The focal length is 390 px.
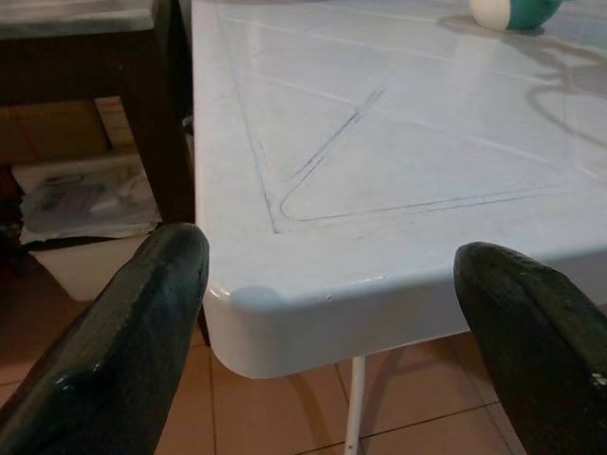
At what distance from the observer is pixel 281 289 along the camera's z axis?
0.402 ft

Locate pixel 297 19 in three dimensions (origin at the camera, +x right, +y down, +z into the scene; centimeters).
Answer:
(-0.8, -21.2, 39.8)

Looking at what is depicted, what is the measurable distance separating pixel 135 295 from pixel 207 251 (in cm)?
3.8

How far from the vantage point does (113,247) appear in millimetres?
909

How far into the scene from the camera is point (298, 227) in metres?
0.146

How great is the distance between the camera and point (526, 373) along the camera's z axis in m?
0.070

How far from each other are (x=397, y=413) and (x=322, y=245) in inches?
31.66

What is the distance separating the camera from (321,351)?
13.6cm

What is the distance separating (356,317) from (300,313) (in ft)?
0.066

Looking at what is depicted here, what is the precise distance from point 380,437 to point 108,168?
913 millimetres

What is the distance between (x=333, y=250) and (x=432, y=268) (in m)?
0.034

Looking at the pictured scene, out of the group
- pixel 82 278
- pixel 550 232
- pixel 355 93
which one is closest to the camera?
pixel 550 232

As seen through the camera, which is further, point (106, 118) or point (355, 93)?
point (106, 118)

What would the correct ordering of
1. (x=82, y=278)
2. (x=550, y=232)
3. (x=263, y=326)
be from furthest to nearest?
(x=82, y=278) > (x=550, y=232) > (x=263, y=326)

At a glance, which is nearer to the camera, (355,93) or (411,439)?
(355,93)

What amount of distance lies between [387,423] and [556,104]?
74.9cm

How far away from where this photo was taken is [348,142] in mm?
197

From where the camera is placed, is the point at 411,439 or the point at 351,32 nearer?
the point at 351,32

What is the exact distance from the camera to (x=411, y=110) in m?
0.227

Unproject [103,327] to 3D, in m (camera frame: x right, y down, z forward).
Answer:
(-0.032, 0.016, 0.061)

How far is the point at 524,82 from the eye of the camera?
25.9 centimetres

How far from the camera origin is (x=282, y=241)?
14.0 centimetres

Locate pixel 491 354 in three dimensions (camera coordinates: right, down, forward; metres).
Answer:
(0.040, 0.028, 0.081)
